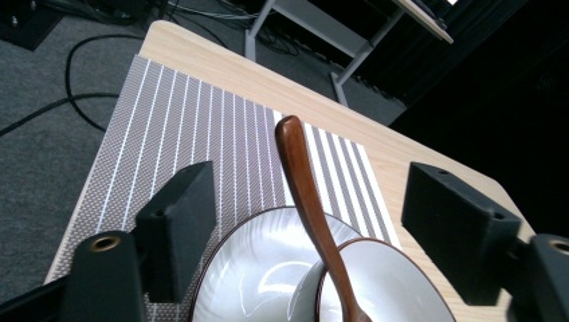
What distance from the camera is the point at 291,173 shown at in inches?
5.05

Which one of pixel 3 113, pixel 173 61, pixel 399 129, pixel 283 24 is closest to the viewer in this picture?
pixel 173 61

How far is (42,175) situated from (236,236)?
0.882 meters

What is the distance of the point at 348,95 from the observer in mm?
2289

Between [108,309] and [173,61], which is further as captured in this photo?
[173,61]

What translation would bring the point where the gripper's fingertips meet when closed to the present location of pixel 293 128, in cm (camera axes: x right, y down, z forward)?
(-0.6, -2.2, 1.1)

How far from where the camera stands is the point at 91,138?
93.6 cm

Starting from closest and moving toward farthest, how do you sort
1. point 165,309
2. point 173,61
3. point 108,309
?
point 108,309, point 165,309, point 173,61

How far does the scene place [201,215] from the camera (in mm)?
86

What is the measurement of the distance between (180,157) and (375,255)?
16.4 cm

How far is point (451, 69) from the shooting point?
1.466 metres

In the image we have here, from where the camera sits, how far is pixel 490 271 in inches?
2.80

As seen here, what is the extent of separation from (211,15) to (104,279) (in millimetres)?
2044

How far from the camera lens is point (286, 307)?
0.640 ft

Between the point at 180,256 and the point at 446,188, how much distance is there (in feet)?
0.240

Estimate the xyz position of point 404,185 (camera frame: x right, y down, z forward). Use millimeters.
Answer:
(173, 35, 418)

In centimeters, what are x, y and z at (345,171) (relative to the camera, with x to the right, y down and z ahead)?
(7.4, 1.2, 35.7)

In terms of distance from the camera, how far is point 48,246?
0.715 meters

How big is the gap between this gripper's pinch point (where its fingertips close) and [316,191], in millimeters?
25

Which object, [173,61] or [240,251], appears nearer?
[240,251]

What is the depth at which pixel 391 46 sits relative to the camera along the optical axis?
7.778 ft

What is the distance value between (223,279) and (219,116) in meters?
0.165

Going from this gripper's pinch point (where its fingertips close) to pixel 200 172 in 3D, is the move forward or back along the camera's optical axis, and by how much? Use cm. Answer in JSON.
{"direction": "back", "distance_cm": 2.7}

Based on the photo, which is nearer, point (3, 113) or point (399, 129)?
point (3, 113)

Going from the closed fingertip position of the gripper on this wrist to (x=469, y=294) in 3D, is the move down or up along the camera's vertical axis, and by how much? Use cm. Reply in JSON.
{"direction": "down", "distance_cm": 2.7}

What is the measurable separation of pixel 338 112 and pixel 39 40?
1168 mm

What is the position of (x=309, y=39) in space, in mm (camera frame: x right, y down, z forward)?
(200, -985, 2351)
